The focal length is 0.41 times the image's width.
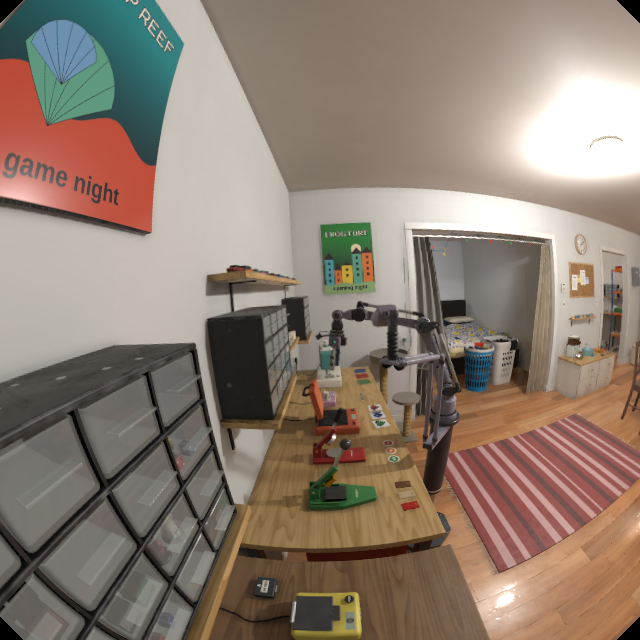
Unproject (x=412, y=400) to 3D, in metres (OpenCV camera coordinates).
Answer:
(0.852, 0.742, 2.245)

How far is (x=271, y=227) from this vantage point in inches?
62.99

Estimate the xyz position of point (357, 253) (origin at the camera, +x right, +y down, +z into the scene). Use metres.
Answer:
(0.366, -0.650, 2.497)

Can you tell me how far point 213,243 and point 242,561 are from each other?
0.961 metres

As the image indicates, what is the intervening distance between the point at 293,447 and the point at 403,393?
5.210 feet

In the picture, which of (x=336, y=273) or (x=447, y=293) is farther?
(x=447, y=293)

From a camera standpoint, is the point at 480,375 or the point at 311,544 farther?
the point at 480,375

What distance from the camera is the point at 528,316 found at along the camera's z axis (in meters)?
3.459

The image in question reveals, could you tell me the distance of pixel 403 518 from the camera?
0.656m

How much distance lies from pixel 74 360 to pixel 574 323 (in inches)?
178.51

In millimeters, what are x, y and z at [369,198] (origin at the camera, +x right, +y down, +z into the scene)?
(501, -1230, 2438)

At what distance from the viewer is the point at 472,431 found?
2.243m

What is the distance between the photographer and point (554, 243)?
2369 millimetres

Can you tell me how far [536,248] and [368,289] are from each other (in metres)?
3.115

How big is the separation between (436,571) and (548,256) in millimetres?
3670

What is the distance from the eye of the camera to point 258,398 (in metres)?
0.691

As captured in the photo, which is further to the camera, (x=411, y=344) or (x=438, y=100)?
(x=411, y=344)

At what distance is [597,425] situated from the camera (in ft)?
5.010

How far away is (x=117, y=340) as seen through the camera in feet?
1.092

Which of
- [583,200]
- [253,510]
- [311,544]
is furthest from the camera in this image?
[583,200]

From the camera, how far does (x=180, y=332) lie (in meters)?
0.538

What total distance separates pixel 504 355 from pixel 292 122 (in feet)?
12.479

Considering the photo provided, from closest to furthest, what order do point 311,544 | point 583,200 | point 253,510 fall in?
point 311,544
point 253,510
point 583,200
